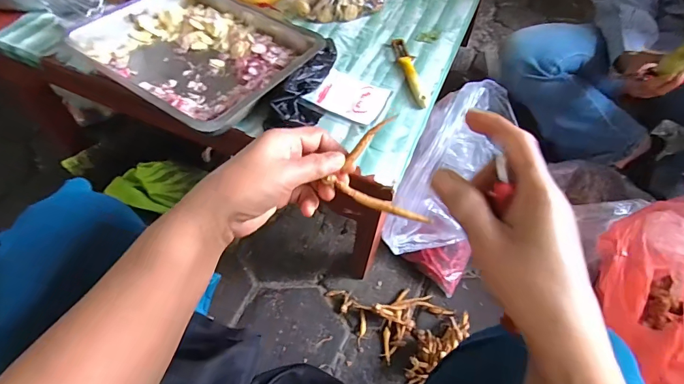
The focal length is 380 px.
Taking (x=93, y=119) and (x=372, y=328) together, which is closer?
(x=372, y=328)

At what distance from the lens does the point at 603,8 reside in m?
0.836

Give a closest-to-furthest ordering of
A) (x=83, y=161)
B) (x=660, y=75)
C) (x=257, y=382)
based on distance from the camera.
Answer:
(x=257, y=382) < (x=660, y=75) < (x=83, y=161)

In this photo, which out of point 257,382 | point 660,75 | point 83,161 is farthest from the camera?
point 83,161

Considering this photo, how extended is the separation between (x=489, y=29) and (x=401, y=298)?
105.6 cm

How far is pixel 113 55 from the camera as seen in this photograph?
615 mm

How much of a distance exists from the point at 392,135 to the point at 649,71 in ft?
1.695

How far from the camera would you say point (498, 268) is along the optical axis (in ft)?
0.714

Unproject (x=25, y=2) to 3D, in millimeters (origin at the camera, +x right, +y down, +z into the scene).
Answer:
(-524, -313, 636)

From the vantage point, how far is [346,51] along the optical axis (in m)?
0.668

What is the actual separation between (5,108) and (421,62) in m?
0.995

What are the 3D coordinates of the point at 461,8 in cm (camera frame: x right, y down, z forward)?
(24.6, -38.0, 77.5)

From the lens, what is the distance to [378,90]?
0.602 meters

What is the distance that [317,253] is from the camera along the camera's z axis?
2.736 feet

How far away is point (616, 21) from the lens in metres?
0.801

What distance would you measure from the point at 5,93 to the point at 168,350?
102.5 cm

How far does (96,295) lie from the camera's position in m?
0.270

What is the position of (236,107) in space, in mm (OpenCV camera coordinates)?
(-142, -114, 517)

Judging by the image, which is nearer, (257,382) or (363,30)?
(257,382)

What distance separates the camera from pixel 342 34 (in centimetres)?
70.1

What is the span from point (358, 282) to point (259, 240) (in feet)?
0.779

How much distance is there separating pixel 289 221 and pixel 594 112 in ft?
2.411
